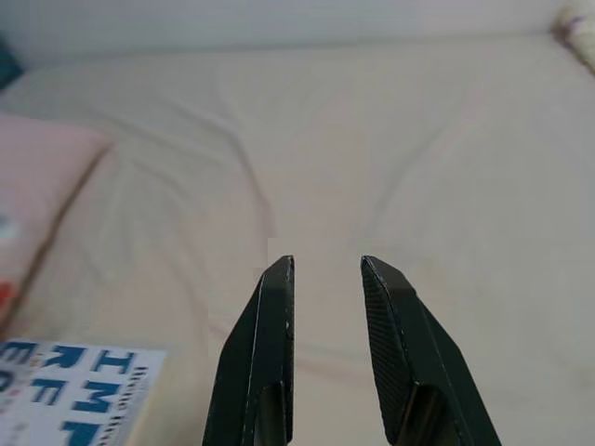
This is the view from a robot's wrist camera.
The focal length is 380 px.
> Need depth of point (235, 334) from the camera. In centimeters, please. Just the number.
7.7
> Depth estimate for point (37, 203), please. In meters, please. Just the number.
0.517
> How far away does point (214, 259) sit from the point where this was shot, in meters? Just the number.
0.502
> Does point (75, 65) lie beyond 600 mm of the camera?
yes
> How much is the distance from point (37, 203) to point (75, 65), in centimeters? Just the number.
55.6
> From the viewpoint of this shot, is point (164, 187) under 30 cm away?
no
